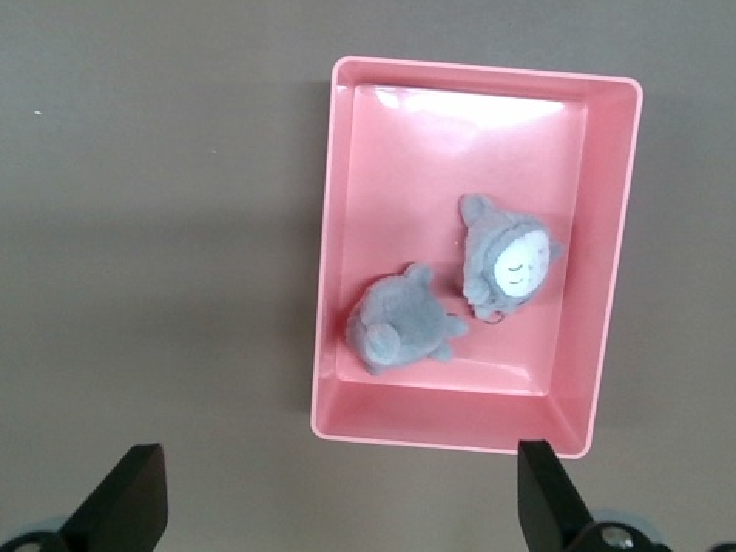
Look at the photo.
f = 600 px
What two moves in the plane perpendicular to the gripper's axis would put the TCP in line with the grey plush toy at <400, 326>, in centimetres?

Right: 3.1 centimetres and down: 6.2 centimetres

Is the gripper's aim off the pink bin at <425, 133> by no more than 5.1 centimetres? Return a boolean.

False

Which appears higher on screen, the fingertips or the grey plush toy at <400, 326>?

The grey plush toy at <400, 326>

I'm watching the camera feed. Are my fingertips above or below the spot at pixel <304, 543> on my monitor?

Above

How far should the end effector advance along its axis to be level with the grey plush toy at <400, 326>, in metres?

0.357 metres

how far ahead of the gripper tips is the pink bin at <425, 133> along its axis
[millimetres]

413 millimetres

